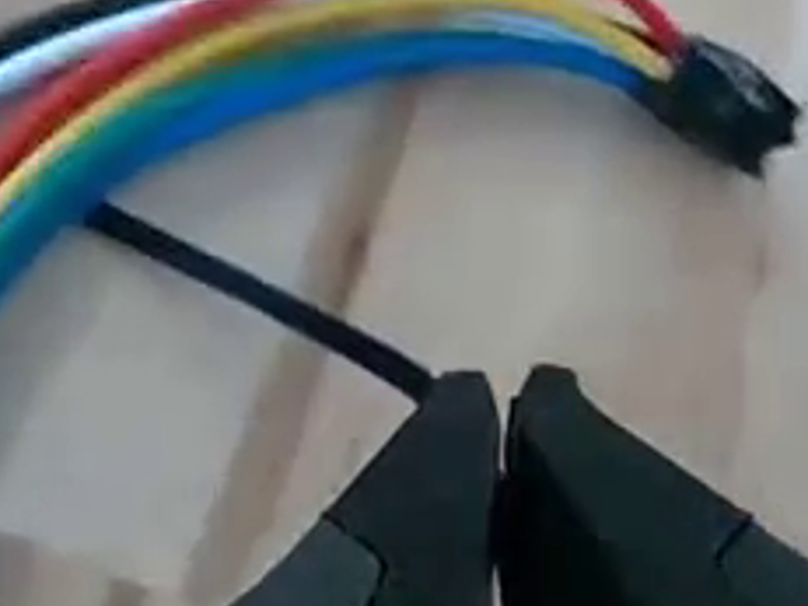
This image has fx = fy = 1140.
Q: How far should the jaws open to grab the black connector?
A: about 0.9 inches
Q: distance from camera to the black connector?
A: about 9.6 inches
